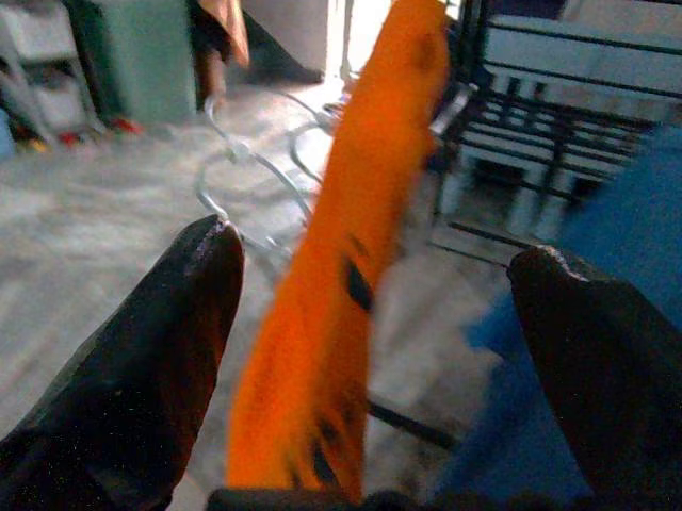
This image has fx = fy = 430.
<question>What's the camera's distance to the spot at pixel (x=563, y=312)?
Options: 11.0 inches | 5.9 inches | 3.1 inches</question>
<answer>3.1 inches</answer>
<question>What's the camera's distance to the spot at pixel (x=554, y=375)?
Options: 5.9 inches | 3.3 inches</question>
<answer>3.3 inches</answer>
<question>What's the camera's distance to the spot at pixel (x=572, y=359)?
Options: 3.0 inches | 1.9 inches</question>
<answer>3.0 inches</answer>
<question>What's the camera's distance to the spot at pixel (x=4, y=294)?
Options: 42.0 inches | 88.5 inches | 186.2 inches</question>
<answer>42.0 inches</answer>
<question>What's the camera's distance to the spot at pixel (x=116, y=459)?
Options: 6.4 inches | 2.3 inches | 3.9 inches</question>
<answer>2.3 inches</answer>
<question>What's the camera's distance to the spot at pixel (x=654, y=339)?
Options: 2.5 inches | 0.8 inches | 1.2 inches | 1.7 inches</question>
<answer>2.5 inches</answer>
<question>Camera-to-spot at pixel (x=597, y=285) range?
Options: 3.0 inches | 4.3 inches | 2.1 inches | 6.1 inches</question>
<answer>3.0 inches</answer>
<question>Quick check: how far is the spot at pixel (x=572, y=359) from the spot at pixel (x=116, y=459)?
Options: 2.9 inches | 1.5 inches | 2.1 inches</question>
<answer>2.9 inches</answer>
